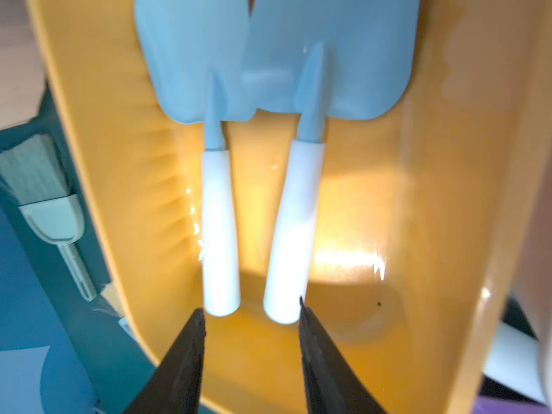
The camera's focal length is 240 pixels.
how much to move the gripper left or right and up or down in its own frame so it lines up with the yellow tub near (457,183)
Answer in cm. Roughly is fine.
right by 7, then up by 5
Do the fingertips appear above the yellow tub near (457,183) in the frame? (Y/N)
N
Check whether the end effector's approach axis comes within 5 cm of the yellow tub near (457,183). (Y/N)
N
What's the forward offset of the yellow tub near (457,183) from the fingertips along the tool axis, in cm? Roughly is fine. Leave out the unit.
1
